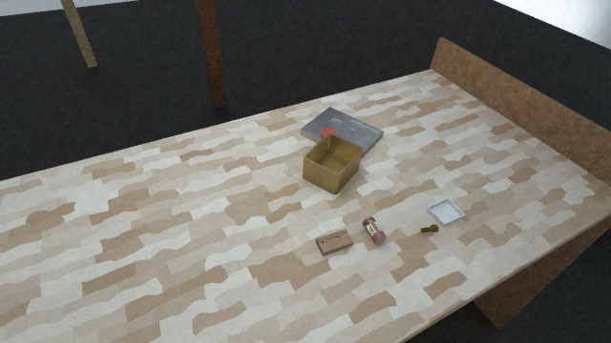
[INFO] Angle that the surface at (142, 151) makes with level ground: 0°
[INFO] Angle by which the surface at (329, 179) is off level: 90°
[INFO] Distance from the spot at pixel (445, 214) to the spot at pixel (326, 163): 14.0 in
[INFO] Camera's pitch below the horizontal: 44°
